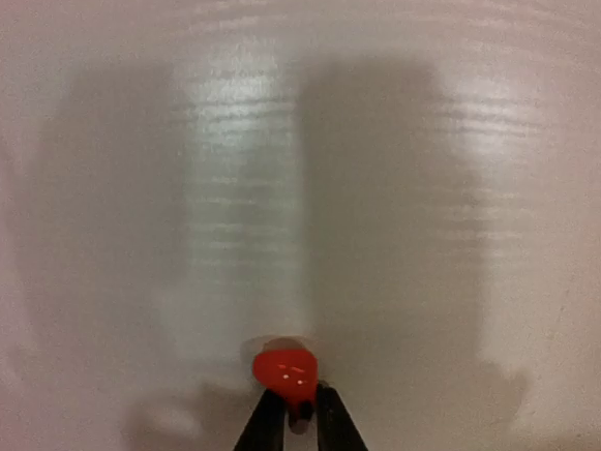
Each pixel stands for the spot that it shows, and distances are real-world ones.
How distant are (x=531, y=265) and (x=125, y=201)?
0.353 ft

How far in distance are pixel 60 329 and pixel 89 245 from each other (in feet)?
0.117

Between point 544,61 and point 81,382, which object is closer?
point 544,61

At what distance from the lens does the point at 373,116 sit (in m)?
0.074

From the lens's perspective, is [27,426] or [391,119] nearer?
[391,119]

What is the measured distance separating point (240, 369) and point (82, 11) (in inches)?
4.19

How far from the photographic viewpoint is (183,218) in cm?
8.1

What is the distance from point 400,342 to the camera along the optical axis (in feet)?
0.289

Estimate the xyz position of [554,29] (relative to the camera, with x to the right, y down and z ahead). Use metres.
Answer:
(0.066, -0.050, 0.065)

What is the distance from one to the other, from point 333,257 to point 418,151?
0.103ft

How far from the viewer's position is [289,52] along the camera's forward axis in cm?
7.1

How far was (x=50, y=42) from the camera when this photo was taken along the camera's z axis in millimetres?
70

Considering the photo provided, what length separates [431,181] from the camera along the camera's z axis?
7.7 centimetres

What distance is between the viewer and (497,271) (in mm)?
82

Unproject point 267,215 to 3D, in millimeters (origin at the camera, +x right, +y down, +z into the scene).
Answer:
(-8, -2, 80)

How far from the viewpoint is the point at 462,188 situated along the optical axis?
7.7 cm

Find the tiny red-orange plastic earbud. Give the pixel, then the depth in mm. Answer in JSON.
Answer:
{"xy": [284, 369], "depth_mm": 84}
